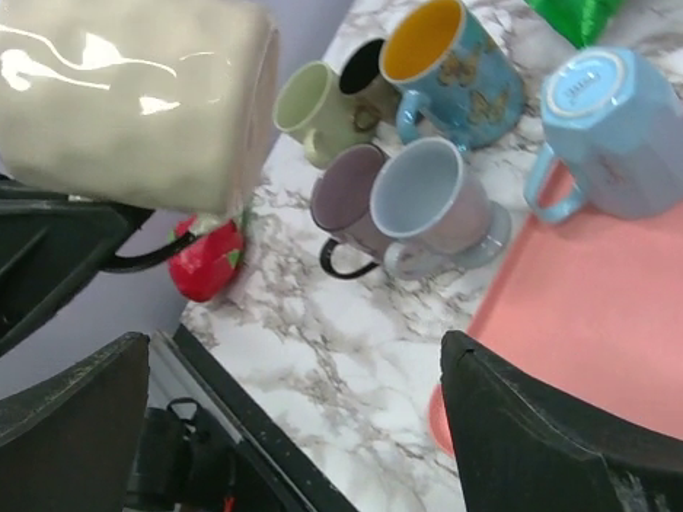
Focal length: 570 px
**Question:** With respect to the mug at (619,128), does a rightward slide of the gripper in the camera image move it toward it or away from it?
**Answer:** Toward it

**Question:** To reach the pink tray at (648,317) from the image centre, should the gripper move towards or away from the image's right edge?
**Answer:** Towards

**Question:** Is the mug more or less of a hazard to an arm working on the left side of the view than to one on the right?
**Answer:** Less

